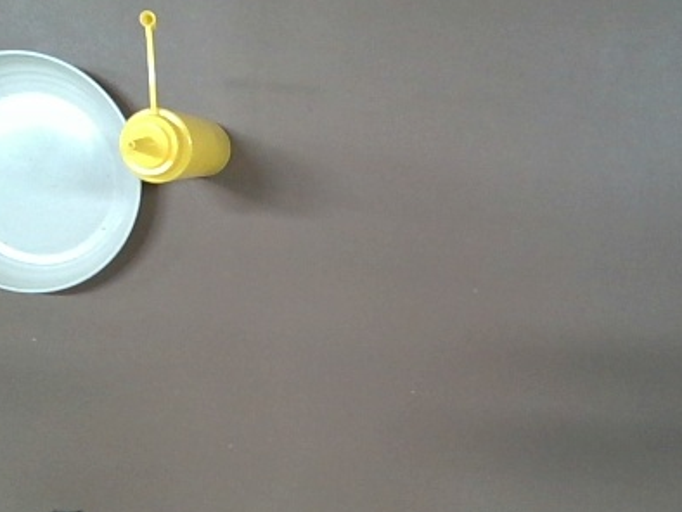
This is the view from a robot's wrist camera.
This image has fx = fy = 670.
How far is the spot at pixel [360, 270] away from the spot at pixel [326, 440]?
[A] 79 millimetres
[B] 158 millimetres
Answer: B
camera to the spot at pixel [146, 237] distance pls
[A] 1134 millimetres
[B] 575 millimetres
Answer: B
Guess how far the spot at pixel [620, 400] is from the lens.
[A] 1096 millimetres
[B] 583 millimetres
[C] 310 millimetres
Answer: B
